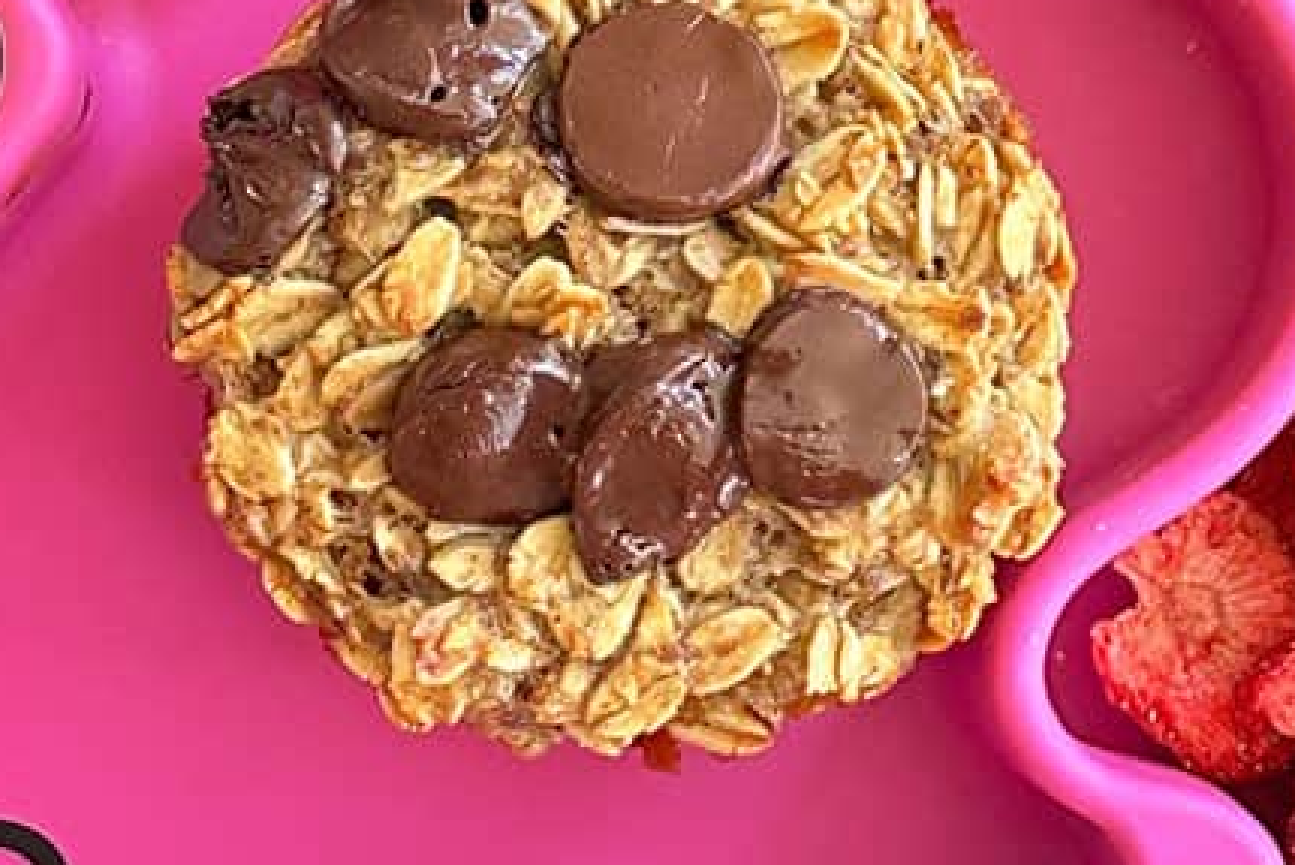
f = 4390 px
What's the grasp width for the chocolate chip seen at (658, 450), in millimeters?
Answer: 11 mm or so.
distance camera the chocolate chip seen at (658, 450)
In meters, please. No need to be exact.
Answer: Estimated at 0.31 m.
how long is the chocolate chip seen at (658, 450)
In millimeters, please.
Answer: 18 mm end to end.
